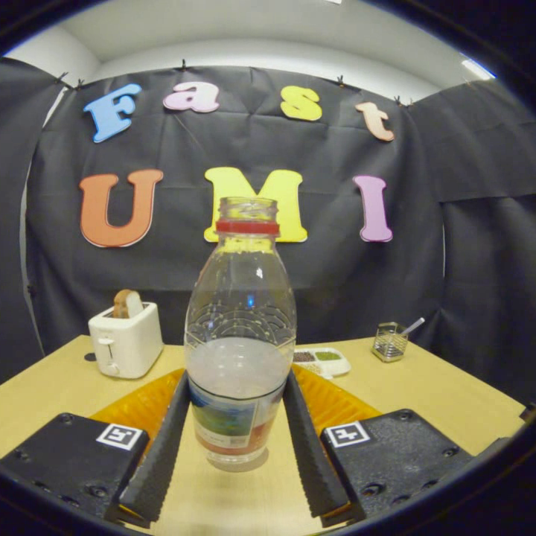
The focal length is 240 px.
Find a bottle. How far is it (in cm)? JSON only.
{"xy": [242, 307], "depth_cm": 10.5}
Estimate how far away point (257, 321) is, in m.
0.105
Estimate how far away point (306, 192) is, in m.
0.858
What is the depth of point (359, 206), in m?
0.871
